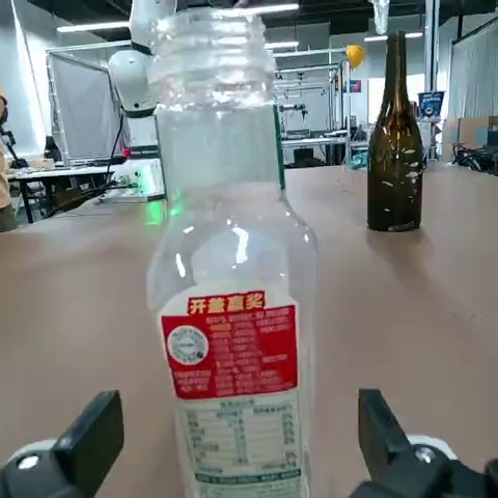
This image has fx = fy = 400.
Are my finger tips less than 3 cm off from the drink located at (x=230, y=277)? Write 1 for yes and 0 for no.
0
